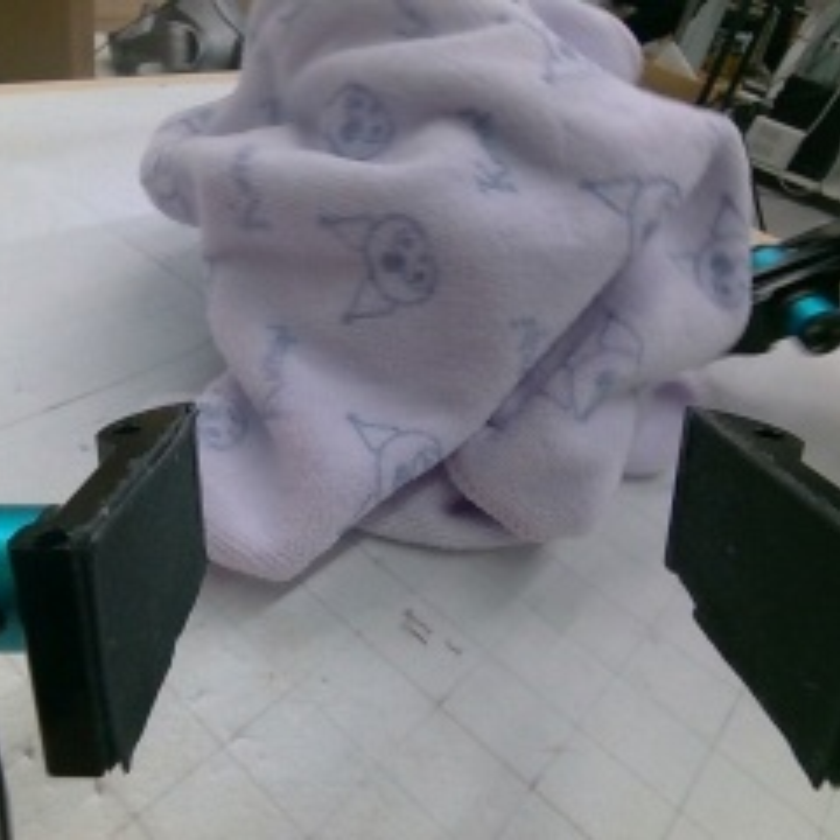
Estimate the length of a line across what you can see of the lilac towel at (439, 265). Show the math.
Real size ≈ 14.0 cm
Edges: (211, 299), (748, 220)
Size in pixels = √((748 − 211)² + (299 − 220)²) = 543 px
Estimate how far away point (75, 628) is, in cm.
6.8
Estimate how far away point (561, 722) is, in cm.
16.3
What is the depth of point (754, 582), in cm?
8.5
